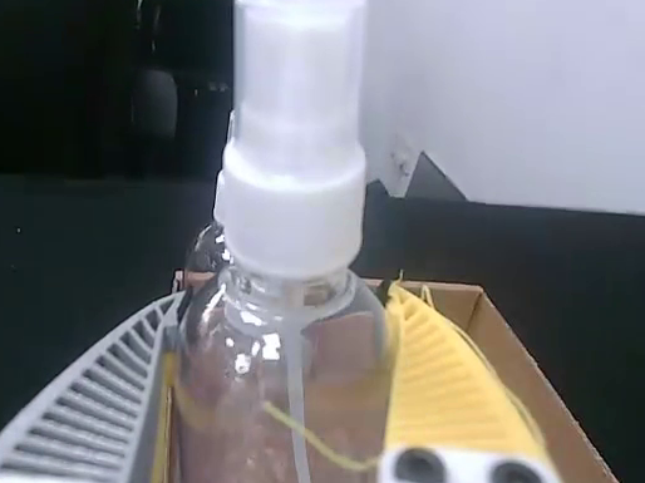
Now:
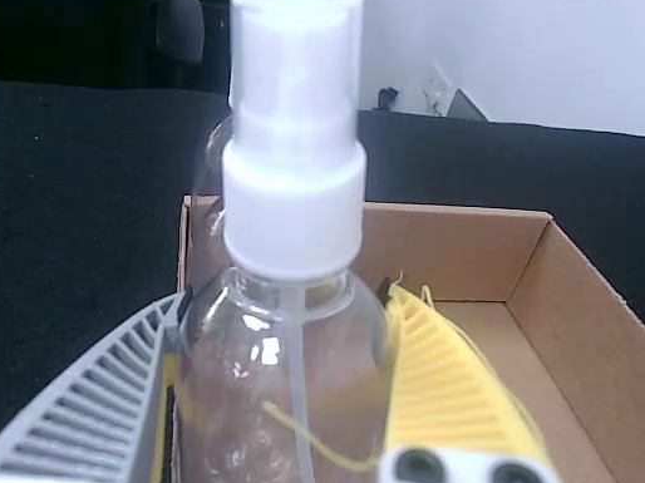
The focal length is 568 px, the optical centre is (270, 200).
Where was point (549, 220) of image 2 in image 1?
[480, 292]
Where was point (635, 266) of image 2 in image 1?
[574, 326]
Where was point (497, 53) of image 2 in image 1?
[455, 118]
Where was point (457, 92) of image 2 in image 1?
[421, 154]
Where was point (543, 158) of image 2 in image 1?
[490, 226]
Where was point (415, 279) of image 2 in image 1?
hidden
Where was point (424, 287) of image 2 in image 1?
hidden
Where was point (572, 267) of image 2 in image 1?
[502, 335]
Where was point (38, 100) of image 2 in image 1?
[18, 194]
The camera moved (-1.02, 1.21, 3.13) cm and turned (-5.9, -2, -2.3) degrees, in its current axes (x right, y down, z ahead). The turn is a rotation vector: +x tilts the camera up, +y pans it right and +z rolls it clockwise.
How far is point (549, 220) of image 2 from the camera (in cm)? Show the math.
Match in image 1: (480, 292)
Lens distortion: small
Corrected for the turn = (480, 292) rotated by (5.9, 2, 2.3) degrees = (497, 242)
Disparity in x = 497 - 549 = -52 px
Pixels from centre = 497 - 270 = 227 px
Depth = (focal length · move right - pixels from centre · move ahead) / disparity = (568 · (-1.02) - 227 · 3.13) / (-52) = (-579.36 - 710.51) / (-52) = -1289.87 / (-52) = 24.8 cm
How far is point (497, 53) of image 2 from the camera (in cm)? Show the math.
Match in image 1: (455, 118)
Lens distortion: small
Corrected for the turn = (455, 118) rotated by (5.9, 2, 2.3) degrees = (486, 64)
Disparity in x = 486 - 497 = -11 px
Pixels from centre = 486 - 270 = 216 px
Depth = (focal length · move right - pixels from centre · move ahead) / disparity = (568 · (-1.02) - 216 · 3.13) / (-11) = (-579.36 - 676.08) / (-11) = -1255.44 / (-11) = 114.1 cm
